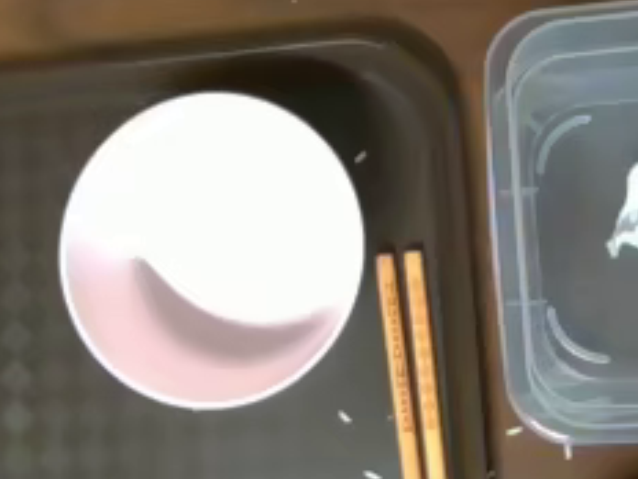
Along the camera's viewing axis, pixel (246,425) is 38.4 centimeters out.
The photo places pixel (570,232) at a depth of 35.8 centimeters.
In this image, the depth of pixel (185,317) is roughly 38.3 centimeters.
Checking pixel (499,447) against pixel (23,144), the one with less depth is pixel (499,447).
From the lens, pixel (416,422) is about 36.7 centimeters away.
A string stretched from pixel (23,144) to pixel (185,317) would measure 11.5 centimeters.
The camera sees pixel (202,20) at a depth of 40.4 centimeters.
